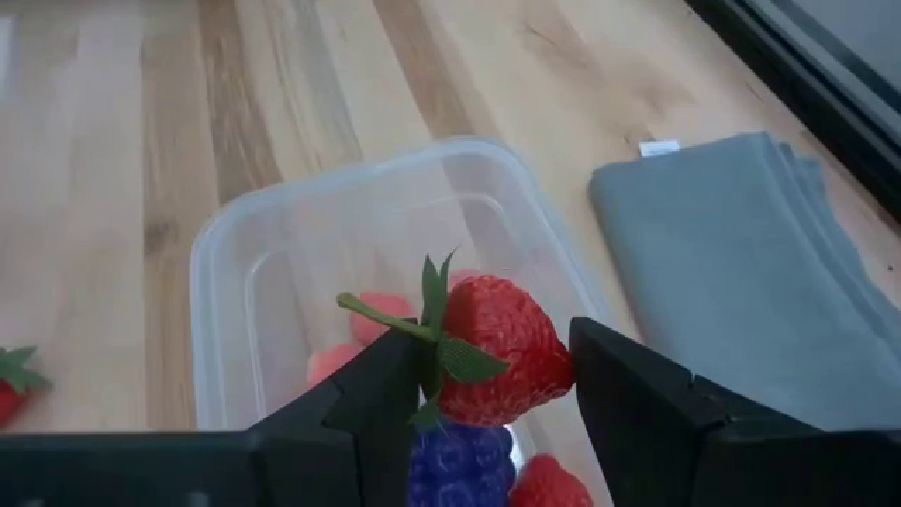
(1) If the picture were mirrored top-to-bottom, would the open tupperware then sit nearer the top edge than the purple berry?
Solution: no
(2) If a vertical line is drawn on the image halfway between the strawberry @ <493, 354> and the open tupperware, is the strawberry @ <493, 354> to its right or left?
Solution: right
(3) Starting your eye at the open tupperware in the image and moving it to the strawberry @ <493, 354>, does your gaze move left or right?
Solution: right
